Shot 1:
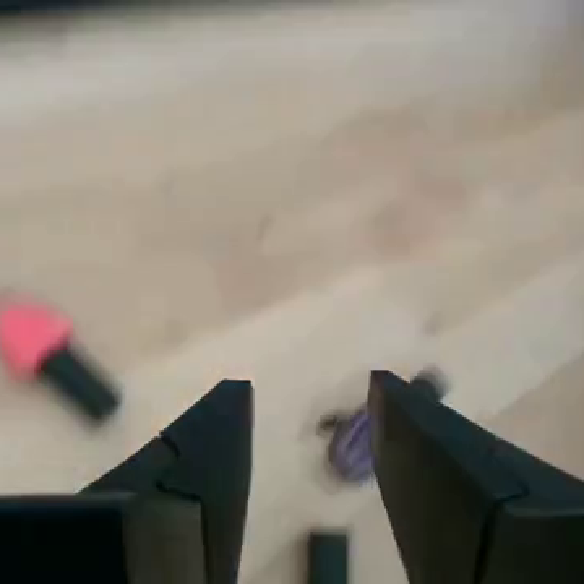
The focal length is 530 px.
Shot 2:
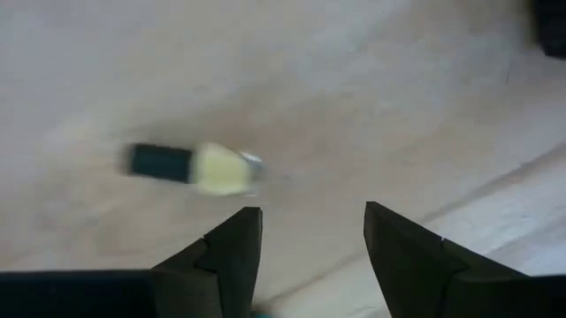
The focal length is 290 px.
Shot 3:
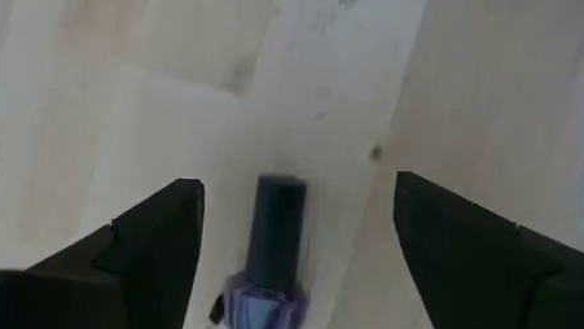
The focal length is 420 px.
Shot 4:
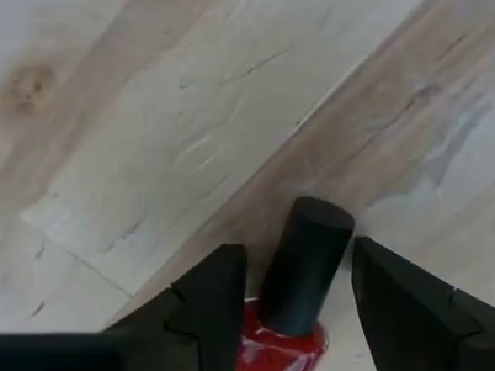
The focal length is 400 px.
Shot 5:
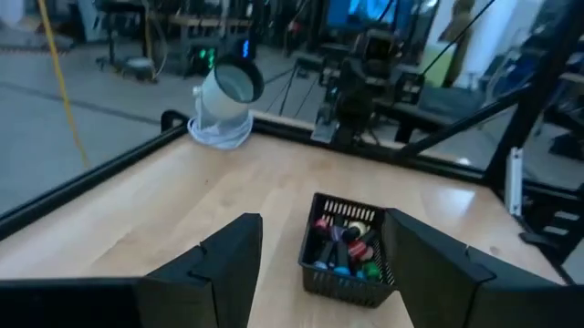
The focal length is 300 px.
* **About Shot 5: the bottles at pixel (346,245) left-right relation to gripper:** Right.
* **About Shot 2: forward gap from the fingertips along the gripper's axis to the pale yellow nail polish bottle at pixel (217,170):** 0.036 meters.
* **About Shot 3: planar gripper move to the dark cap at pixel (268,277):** 0.007 meters left and 0.036 meters down.
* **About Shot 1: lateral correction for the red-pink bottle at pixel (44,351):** 0.092 meters left.
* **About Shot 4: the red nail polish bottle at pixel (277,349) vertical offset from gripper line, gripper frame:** 0.021 meters down.
